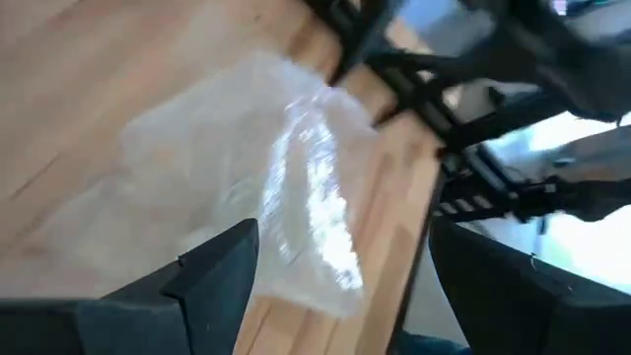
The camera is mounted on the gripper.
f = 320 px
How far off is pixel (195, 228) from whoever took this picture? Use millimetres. approximately 338 millimetres
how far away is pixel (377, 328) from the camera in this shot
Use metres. approximately 0.436 metres
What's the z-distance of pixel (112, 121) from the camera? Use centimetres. approximately 31.8 centimetres
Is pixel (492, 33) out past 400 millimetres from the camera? no
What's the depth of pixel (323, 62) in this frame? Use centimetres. approximately 49.6 centimetres
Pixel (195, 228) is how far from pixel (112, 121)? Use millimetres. approximately 135 millimetres
